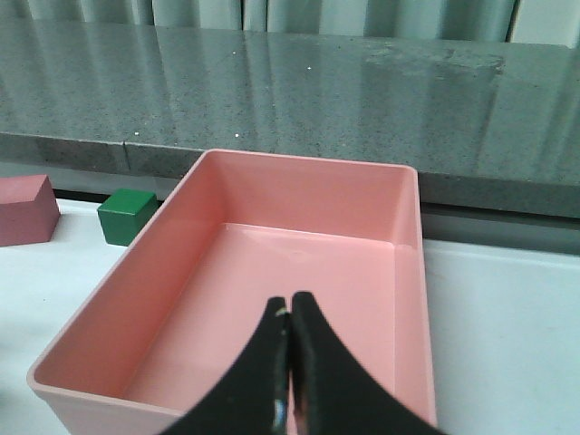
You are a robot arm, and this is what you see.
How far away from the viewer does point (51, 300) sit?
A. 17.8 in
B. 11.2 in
A. 17.8 in
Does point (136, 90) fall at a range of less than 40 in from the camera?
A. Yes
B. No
A. Yes
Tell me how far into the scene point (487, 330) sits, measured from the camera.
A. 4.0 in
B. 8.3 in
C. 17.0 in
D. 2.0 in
C. 17.0 in
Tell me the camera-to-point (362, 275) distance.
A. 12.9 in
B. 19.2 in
B. 19.2 in
